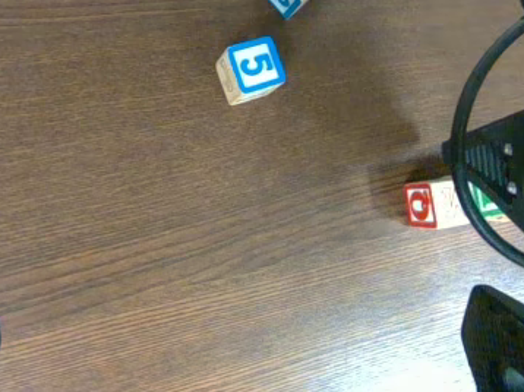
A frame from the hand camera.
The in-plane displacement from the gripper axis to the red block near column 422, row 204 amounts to 5 in to the right and 4 in down.
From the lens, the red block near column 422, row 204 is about 12 in away.
